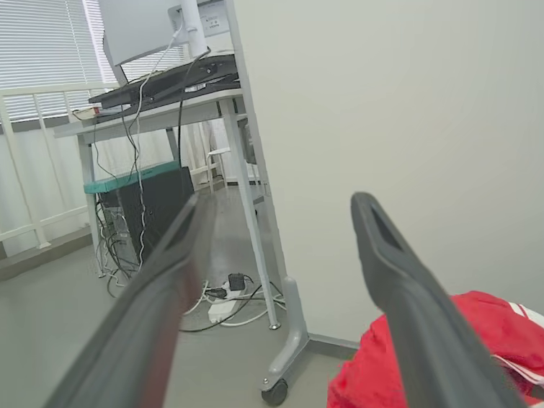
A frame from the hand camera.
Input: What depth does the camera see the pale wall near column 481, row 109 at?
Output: around 0.596 m
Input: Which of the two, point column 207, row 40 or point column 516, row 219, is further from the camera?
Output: point column 207, row 40
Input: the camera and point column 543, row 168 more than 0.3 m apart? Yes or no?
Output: yes
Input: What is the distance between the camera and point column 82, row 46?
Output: around 2.324 m
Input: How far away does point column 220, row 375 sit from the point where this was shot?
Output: around 1.085 m
